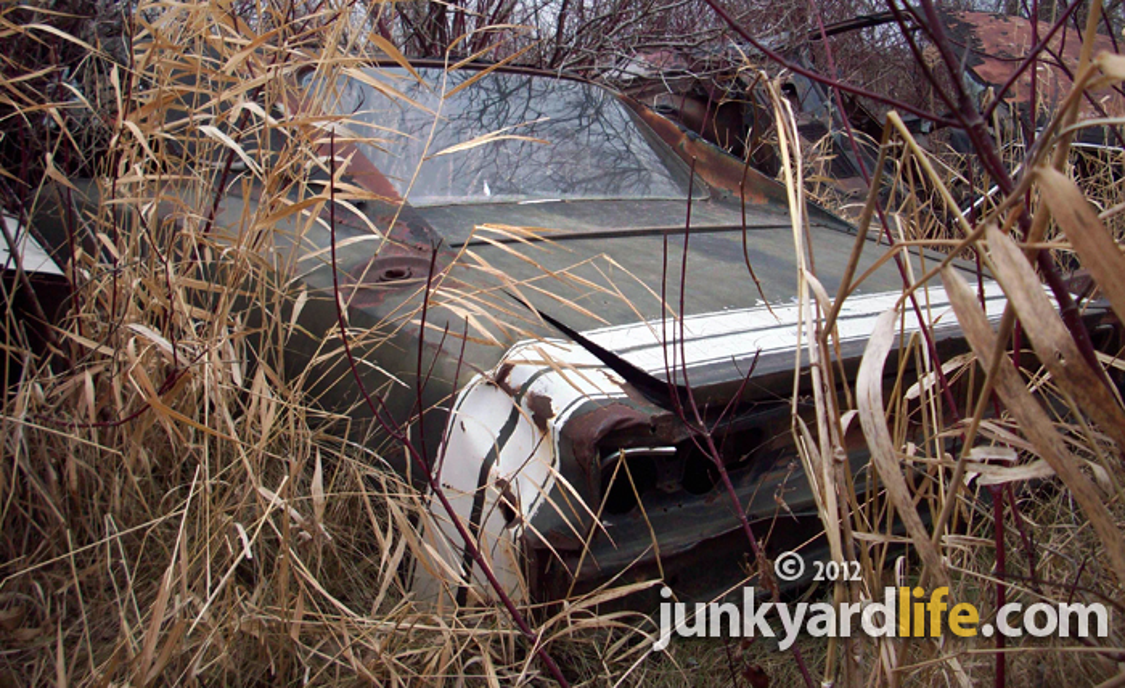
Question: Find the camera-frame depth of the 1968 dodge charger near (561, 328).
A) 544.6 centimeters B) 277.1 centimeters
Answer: B)

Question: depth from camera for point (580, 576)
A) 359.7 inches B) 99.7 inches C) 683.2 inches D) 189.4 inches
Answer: B)

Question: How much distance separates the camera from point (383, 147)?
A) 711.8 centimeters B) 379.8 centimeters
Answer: B)

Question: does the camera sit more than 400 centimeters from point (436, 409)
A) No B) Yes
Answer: A)

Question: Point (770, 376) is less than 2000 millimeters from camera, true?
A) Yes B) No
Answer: B)

